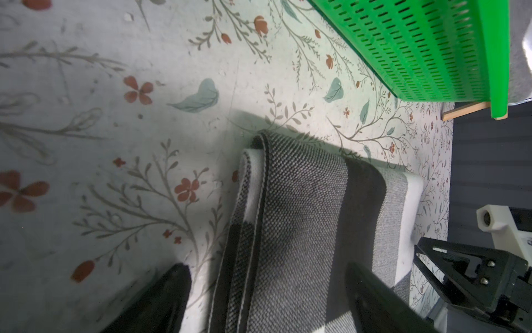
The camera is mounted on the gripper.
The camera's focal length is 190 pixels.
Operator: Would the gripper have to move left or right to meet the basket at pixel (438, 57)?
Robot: right
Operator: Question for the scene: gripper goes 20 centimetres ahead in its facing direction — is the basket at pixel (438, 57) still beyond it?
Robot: no
